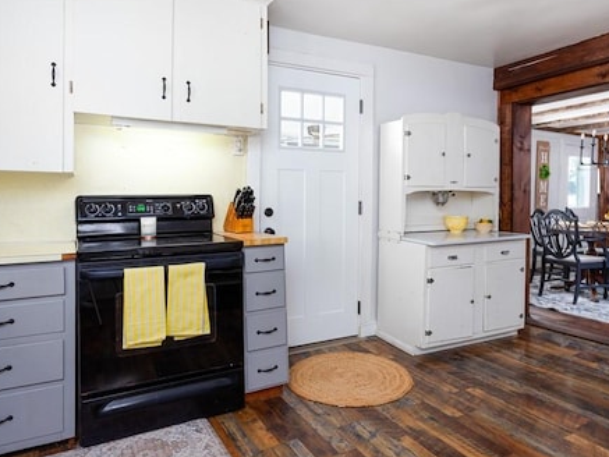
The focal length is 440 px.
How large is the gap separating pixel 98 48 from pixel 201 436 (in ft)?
6.72

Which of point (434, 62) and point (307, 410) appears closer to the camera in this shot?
point (307, 410)

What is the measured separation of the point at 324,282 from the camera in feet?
11.3

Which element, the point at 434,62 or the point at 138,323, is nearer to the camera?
the point at 138,323

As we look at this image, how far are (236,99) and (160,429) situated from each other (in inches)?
72.7

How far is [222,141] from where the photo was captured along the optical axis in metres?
2.98

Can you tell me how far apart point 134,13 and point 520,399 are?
3.07 metres

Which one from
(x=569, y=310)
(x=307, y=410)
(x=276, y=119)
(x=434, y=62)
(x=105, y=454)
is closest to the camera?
(x=105, y=454)

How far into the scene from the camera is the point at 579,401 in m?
2.52

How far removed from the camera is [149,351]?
220 centimetres

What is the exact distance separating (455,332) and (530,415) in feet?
3.20

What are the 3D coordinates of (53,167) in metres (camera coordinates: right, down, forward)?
(-1.27, -0.31, 2.24)

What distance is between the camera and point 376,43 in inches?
138

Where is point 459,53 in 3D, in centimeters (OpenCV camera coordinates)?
(134, -152, 370)

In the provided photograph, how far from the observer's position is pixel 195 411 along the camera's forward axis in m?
2.34

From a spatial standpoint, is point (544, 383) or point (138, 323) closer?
point (138, 323)

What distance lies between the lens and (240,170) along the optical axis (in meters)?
3.05

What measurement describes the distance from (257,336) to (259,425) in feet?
1.52

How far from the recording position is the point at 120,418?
2161 mm

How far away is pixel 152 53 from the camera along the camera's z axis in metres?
2.38

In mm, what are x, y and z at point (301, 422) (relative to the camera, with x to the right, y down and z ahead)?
(-12, 1012, 2337)

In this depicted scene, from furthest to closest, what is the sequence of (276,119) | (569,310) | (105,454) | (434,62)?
(569,310), (434,62), (276,119), (105,454)

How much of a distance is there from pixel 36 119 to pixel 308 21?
1865mm
